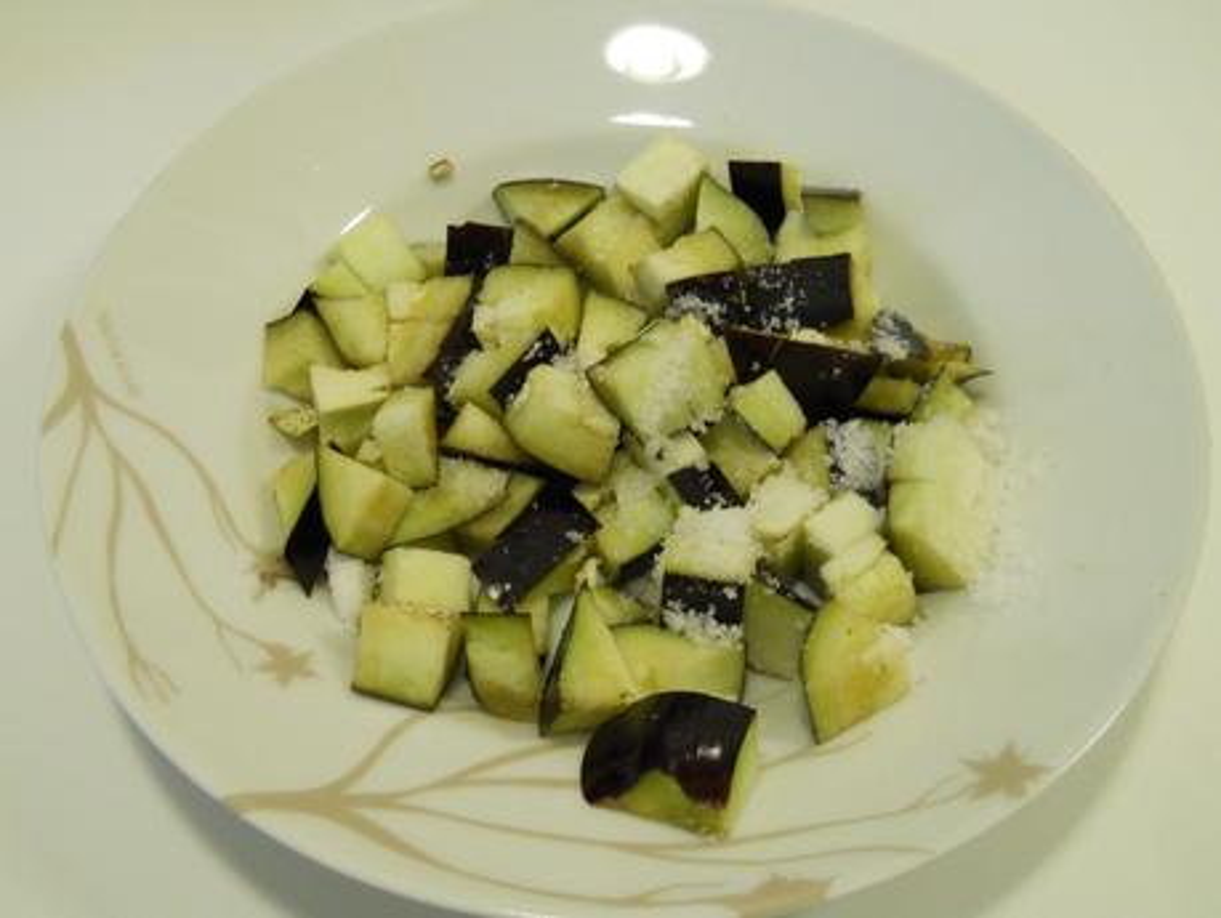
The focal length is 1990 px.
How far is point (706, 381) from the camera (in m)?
0.406
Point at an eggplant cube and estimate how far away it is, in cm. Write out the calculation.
Pixel: (674, 762)
Opposite edges: (581, 767), (756, 757)
Size in the image = sqrt((756 - 581)**2 + (767 - 757)**2) = 175 px
True size ~ 3.1 cm
Distance from the camera = focal length * true size / size in the image = 1990 * 3.1 / 175 = 35.3 cm
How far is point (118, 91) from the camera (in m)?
0.501
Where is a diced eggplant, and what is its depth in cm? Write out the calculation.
Pixel: (770, 296)
Opposite edges: (671, 302), (849, 291)
Size in the image = sqrt((849 - 671)**2 + (302 - 291)**2) = 178 px
True size ~ 3.7 cm
Distance from the camera = focal length * true size / size in the image = 1990 * 3.7 / 178 = 41.4 cm
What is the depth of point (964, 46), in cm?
51.2
